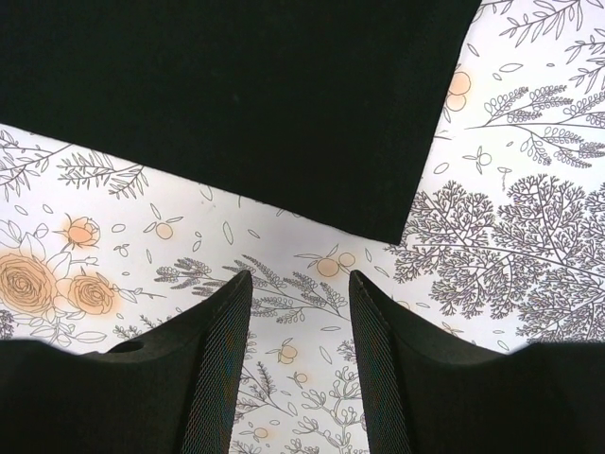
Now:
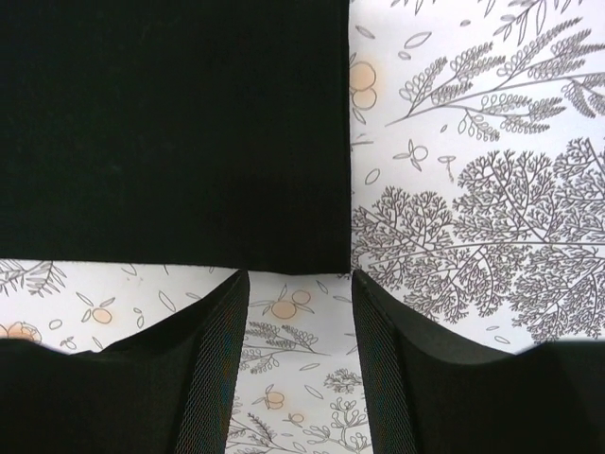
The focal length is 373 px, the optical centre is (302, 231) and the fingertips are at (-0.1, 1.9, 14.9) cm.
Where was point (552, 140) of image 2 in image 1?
[590, 177]
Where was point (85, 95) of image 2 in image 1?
[237, 31]
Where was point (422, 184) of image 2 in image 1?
[478, 186]
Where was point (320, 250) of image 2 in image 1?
[379, 220]
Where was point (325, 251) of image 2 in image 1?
[384, 221]
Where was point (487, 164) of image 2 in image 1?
[535, 183]
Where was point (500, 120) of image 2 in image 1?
[555, 149]
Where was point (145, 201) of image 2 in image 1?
[248, 135]
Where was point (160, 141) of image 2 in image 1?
[282, 86]
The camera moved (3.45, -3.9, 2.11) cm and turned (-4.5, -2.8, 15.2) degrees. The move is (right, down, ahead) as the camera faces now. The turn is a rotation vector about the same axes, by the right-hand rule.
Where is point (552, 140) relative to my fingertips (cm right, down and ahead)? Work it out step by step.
Match in image 1: (590, 177)
Lens distortion: small
Corrected for the turn = (590, 177) rotated by (4.5, 2.8, -15.2) degrees = (597, 63)
Shift in y = 63 - 140 = -77 px
Pixels from centre = 63 - 231 = -168 px
Depth = (focal length * move down - pixels from centre * move ahead) / shift = (373 * (-3.9) - (-168) * 2.11) / (-77) = (-1454.7 - (-354.48)) / (-77) = -1100.22 / (-77) = 14.3 cm
Right of the camera = (x - centre x) * depth / focal length = (552 - 302) * 14.3 / 373 = 9.6 cm
Down from the camera = (y - centre y) * depth / focal length = (140 - 231) * 14.3 / 373 = -3.5 cm
Offset = (right, down, depth) - fingertips = (9.6, -3.5, 14.3) - (-0.1, 1.9, 14.9) = (9.7, -5.4, -0.6) cm
Between the fingers? no
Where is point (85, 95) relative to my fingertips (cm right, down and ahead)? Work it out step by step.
Match in image 1: (237, 31)
Lens distortion: small
Corrected for the turn = (237, 31) rotated by (4.5, 2.8, -15.2) degrees = (197, 17)
Shift in x = 197 - 85 = 112 px
Pixels from centre = 197 - 302 = -105 px
Depth = (focal length * move right - pixels from centre * move ahead) / shift = (373 * 3.45 - (-105) * 2.11) / 112 = (1286.85 - (-221.55)) / 112 = 1508.4 / 112 = 13.5 cm
Right of the camera ≈ -8.0 cm
Down from the camera ≈ -5.0 cm
Offset = (right, down, depth) - fingertips = (-8.0, -5.0, 13.5) - (-0.1, 1.9, 14.9) = (-7.9, -6.9, -1.4) cm
Between the fingers? no
